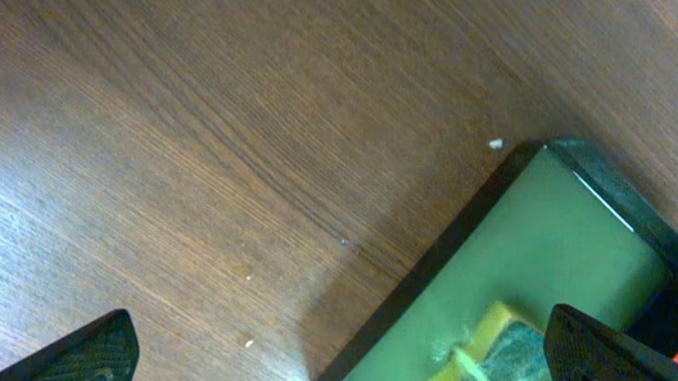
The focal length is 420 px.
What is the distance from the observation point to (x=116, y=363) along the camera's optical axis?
0.287 feet

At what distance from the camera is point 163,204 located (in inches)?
10.84

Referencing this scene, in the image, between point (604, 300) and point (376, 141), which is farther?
point (604, 300)

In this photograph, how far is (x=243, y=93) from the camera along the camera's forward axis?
0.268m

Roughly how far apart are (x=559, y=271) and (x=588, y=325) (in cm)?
26.2

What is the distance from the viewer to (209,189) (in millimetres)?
277

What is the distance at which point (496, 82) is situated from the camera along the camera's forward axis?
285 millimetres

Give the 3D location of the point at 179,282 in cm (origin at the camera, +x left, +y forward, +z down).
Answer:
(10.9, 28.6, 6.3)

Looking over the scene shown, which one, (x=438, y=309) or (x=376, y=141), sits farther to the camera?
(x=438, y=309)

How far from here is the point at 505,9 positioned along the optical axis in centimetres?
27.6

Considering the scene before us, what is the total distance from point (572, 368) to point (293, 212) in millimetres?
218

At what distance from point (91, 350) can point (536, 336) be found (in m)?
0.292

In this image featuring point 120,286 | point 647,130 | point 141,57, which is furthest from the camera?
point 647,130

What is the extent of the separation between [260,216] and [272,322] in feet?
0.258

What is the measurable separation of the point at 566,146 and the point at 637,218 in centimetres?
8.4

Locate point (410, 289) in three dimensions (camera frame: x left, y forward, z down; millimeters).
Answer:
(-51, 300, 71)

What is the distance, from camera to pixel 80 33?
0.251 meters

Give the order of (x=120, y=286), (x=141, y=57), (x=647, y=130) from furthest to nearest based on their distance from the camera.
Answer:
(x=647, y=130) > (x=120, y=286) > (x=141, y=57)

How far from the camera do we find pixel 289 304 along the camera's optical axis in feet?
0.979

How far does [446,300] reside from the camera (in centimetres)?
30.7

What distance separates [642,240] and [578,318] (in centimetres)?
29.4

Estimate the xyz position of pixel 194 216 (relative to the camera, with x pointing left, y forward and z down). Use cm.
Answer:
(9.6, 27.9, 1.7)
